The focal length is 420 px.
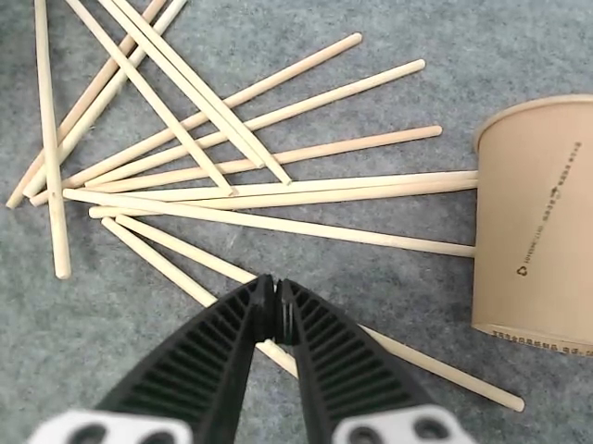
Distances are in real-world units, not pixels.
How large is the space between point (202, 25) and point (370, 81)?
100 millimetres

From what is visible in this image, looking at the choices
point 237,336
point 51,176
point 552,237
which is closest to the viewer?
point 237,336

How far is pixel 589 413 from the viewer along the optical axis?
169 millimetres

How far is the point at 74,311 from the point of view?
0.176m

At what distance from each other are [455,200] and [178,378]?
0.522 ft

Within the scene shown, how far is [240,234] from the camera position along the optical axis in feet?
0.626

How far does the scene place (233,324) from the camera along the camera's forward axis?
0.367ft

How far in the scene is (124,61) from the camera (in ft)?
0.714

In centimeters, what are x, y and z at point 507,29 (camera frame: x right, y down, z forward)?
(12.6, -11.1, 24.8)

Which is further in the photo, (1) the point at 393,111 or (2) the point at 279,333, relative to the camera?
(1) the point at 393,111

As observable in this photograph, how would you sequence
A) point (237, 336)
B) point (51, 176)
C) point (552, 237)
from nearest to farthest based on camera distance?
point (237, 336), point (552, 237), point (51, 176)

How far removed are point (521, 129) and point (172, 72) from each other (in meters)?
0.164

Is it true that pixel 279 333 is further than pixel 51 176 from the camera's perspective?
No

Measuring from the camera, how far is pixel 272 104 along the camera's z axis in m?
0.221

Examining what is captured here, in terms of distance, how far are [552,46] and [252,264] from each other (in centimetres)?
21.5

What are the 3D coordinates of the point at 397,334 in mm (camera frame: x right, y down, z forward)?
(44, 49, 178)

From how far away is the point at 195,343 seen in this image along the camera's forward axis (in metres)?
0.099

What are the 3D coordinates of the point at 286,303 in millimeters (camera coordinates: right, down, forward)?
(-2, 24, 120)

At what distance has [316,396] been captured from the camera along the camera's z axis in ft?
0.282

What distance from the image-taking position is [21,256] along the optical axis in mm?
184

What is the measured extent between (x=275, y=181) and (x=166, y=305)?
75mm

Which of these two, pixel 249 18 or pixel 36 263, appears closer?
pixel 36 263

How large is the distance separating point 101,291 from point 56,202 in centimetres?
4.4
